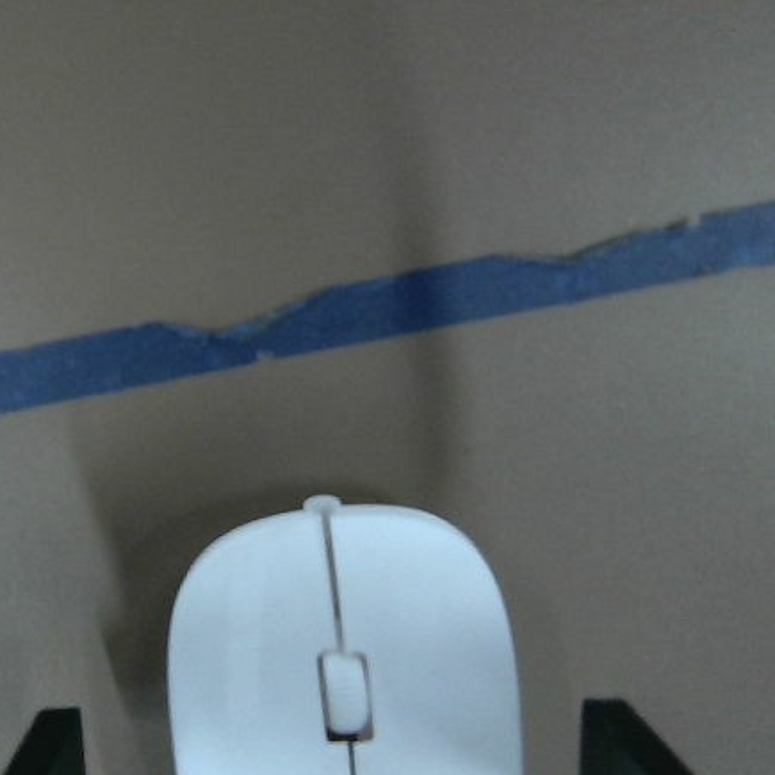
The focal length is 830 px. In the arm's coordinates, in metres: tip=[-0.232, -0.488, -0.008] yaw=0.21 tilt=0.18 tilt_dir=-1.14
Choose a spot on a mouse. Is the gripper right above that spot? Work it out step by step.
Mouse: pixel (342, 683)
Going straight down, the gripper lands at: (326, 722)
Offset right in the image ≈ 0.000 m
Offset up in the image ≈ 0.025 m
Image right, in the arm's axes = (cos(yaw), sin(yaw)) = (cos(0.21), sin(0.21)) = (0.978, 0.208)
Image up, in the arm's axes = (-sin(yaw), cos(yaw)) = (-0.208, 0.978)
Move = offset right × image right + offset up × image up = 0.000 × (0.978, 0.208) + 0.025 × (-0.208, 0.978) = (-0.005, 0.024) m
Target = tip + move = (-0.232, -0.488) + (-0.005, 0.024) = (-0.237, -0.464) m
Length of the move = √((-0.005)² + 0.024²) = 0.025 m
Lined up (within 0.02 m)? 0.025 ≥ 0.02, so no
